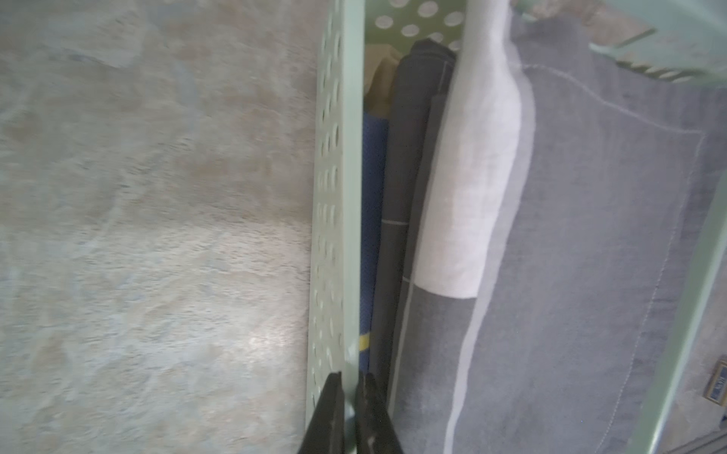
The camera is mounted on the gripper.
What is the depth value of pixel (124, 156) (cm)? 12.6 cm
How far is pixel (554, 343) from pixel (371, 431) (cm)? 11.2 cm
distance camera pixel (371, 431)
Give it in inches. 2.5 in
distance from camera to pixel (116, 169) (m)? 0.126 m
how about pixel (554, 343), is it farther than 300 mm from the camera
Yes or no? No
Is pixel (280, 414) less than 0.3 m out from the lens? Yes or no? Yes
